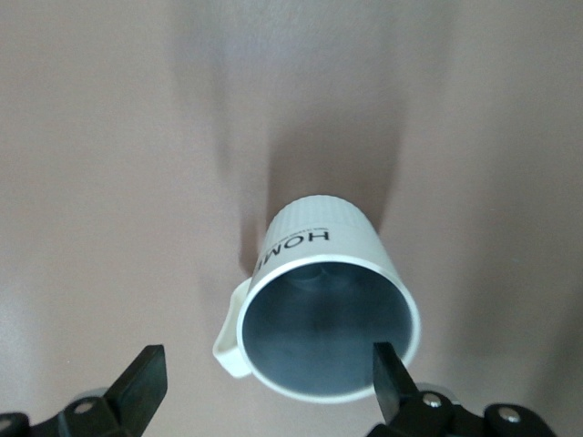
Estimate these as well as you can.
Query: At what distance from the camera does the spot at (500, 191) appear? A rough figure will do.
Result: The spot at (500, 191) sits about 228 millimetres away.
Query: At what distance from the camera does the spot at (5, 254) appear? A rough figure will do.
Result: The spot at (5, 254) sits about 254 millimetres away.
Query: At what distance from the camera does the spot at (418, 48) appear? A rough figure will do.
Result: The spot at (418, 48) sits about 200 millimetres away.
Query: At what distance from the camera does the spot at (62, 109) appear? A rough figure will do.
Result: The spot at (62, 109) sits about 219 millimetres away.
